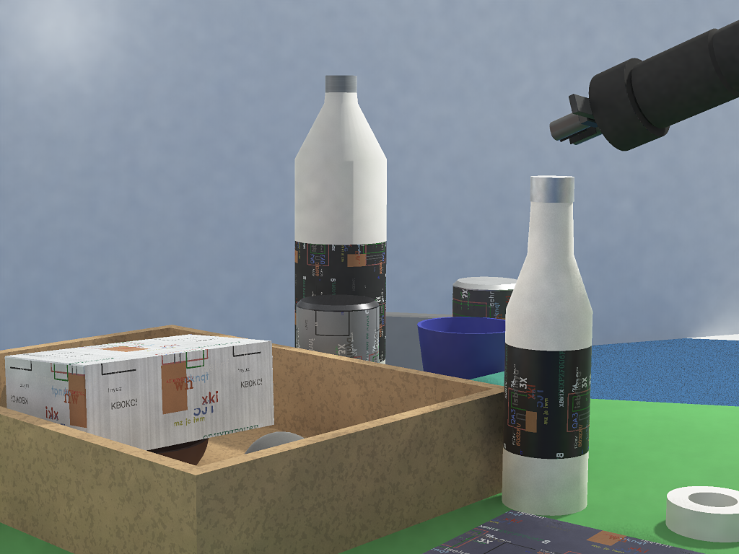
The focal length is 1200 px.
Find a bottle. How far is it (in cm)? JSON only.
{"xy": [548, 364], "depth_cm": 81.0}
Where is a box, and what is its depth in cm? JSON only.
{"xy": [149, 388], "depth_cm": 81.2}
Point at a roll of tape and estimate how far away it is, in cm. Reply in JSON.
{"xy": [703, 513], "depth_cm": 77.3}
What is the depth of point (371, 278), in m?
1.124
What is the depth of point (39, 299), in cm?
417.9
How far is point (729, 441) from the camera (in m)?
1.018
